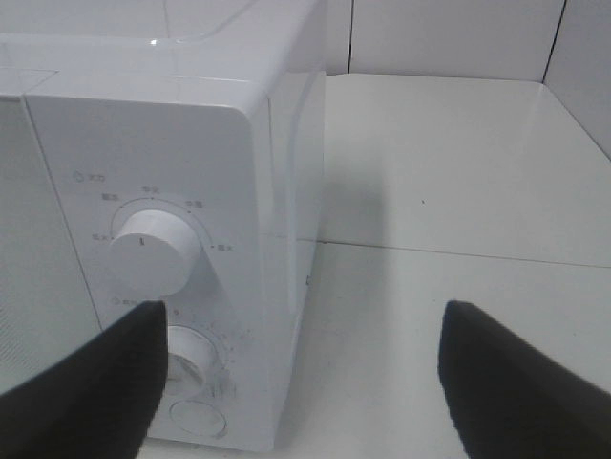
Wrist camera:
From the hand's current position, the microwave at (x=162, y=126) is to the left.
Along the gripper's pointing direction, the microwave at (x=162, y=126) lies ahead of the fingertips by 9.3 cm.
